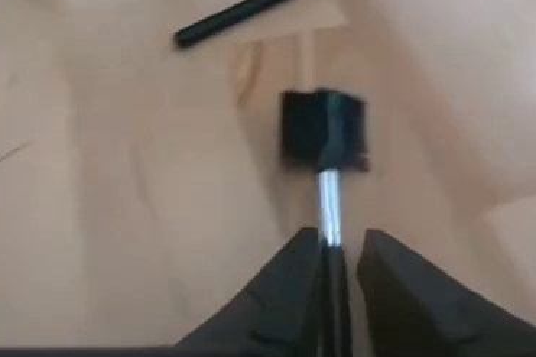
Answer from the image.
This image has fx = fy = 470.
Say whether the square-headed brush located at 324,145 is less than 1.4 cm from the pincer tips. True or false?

False

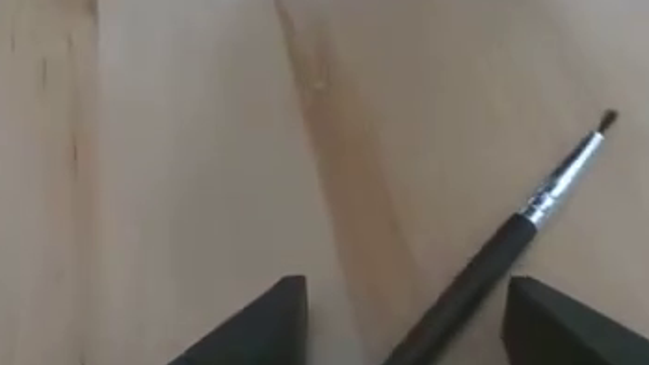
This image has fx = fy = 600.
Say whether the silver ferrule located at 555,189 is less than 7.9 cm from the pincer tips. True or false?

True

